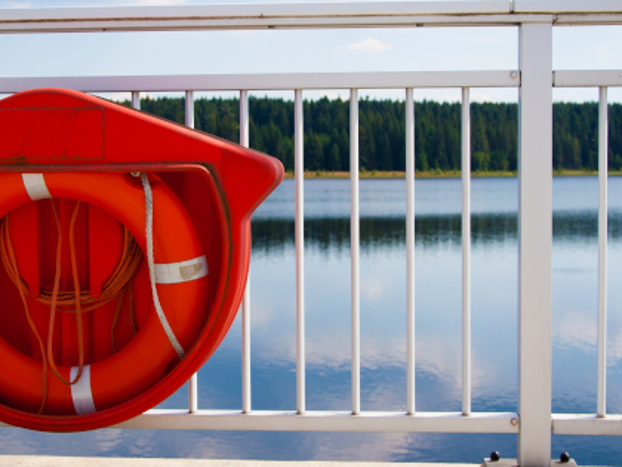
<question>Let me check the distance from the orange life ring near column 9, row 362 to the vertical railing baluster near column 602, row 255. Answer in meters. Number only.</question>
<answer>1.60</answer>
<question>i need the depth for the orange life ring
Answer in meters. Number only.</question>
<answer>1.93</answer>
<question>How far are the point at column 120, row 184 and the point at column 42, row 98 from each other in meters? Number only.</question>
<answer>0.28</answer>
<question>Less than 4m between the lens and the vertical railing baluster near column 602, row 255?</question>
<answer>yes</answer>
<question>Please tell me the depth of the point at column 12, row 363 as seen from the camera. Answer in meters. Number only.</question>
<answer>1.93</answer>
